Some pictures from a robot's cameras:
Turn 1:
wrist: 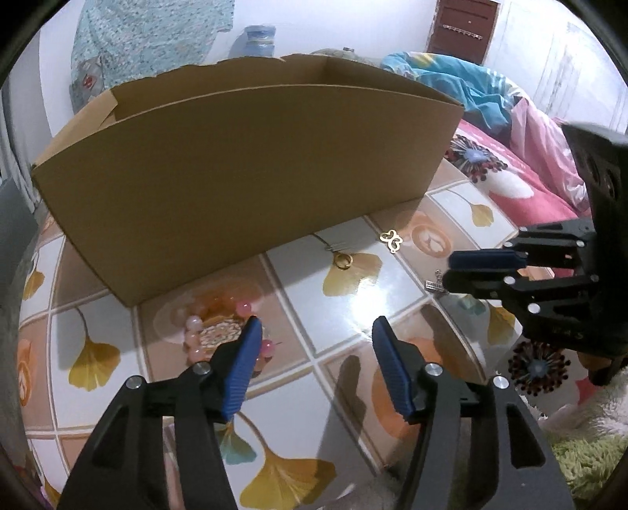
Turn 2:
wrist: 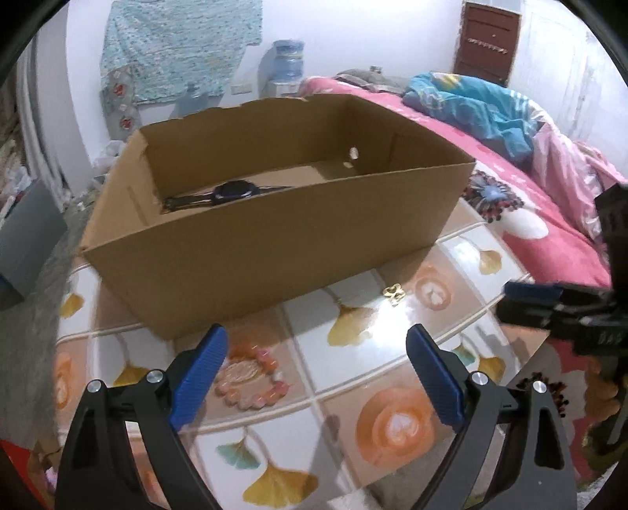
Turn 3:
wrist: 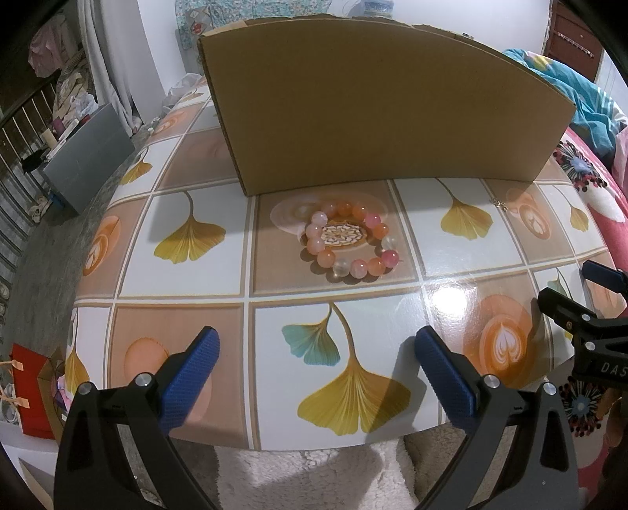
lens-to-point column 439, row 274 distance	12.8 centimetres
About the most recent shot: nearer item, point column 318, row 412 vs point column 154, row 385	point column 154, row 385
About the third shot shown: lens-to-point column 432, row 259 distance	13.3 centimetres
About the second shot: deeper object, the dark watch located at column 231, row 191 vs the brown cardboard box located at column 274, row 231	the dark watch
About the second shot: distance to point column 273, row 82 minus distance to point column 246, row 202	141.2 centimetres
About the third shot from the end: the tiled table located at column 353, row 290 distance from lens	15.8 centimetres
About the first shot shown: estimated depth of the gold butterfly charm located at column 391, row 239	19.1 centimetres
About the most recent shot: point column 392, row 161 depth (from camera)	14.8 centimetres
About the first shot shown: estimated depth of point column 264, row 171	11.2 centimetres
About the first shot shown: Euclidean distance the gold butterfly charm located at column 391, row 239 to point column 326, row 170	8.7 centimetres
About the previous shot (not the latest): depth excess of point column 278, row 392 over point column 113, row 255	6.3 centimetres
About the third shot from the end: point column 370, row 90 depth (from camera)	9.8 centimetres
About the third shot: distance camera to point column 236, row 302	12.4 centimetres
